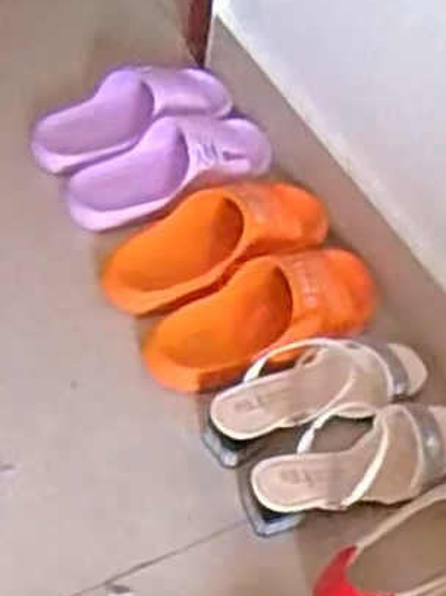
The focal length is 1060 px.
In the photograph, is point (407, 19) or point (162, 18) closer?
point (407, 19)

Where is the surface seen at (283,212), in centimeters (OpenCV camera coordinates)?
(6.3, -8.9, 112.1)

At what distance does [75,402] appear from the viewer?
1008 millimetres

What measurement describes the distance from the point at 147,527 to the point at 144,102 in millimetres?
495

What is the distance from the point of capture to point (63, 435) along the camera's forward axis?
982mm

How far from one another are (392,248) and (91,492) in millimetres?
440

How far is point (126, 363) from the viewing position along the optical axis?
1.03 metres

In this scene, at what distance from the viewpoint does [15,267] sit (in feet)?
3.59

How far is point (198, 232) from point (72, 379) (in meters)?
0.20

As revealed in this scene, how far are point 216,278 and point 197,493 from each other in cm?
23.3

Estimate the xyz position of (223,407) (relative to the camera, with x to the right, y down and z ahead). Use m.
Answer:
(0.001, 0.099, 0.957)

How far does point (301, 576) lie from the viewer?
2.927 ft

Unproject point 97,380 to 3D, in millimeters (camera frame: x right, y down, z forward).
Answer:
(-122, 81, 1024)

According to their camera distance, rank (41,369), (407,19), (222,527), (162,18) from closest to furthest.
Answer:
(222,527) < (41,369) < (407,19) < (162,18)

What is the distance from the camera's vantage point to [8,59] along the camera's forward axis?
1.37 m

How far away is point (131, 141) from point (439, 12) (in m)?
0.36

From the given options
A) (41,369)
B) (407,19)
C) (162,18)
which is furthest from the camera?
(162,18)

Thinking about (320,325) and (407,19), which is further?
(407,19)

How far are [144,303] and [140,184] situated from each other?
149mm

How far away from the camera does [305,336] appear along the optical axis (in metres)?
1.00

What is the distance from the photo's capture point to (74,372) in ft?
3.37

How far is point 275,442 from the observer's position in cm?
96.7

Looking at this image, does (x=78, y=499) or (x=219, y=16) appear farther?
(x=219, y=16)
